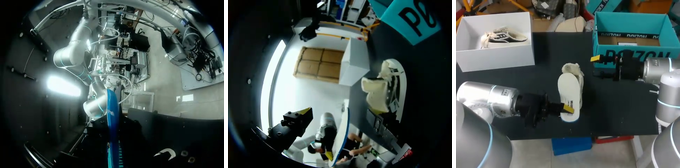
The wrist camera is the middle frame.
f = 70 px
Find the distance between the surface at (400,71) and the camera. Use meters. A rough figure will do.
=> 0.17 m
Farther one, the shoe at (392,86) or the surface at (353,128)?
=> the surface at (353,128)
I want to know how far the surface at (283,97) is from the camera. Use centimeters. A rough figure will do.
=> 139 cm
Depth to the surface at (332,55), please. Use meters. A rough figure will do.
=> 1.66 m
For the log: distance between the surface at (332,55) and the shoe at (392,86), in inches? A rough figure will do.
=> 65 in
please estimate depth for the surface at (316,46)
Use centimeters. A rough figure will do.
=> 180 cm
